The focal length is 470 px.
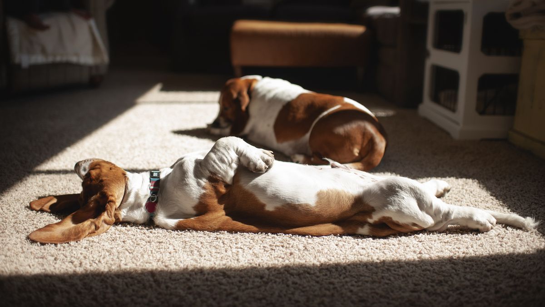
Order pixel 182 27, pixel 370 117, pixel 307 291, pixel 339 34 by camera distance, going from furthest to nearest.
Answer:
pixel 182 27 → pixel 339 34 → pixel 370 117 → pixel 307 291

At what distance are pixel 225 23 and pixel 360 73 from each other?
1.63 metres

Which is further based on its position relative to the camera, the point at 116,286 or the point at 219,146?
the point at 219,146

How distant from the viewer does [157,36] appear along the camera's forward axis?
7.11 m

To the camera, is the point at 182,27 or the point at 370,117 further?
the point at 182,27

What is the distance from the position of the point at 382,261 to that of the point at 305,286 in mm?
246

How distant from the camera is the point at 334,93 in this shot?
13.2 ft

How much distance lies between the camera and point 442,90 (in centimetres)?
308

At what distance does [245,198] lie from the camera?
139 centimetres

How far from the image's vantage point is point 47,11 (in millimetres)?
3795

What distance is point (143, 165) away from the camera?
6.84 feet

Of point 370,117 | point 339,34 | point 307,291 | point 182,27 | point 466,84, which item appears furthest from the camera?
point 182,27

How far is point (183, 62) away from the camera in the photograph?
205 inches

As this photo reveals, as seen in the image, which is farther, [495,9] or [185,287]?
[495,9]

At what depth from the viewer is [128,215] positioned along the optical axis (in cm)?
144

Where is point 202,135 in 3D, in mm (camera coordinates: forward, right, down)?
(2619, -387, -98)

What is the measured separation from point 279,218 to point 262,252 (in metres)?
0.12

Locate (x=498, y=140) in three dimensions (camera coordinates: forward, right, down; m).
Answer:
(2.52, 1.21, -0.07)

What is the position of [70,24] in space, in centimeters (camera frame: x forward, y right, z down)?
(369, -158, -101)

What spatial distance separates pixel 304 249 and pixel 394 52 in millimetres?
2541

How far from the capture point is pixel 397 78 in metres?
3.49

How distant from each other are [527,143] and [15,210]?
7.31 ft

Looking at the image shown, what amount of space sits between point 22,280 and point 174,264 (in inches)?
14.7
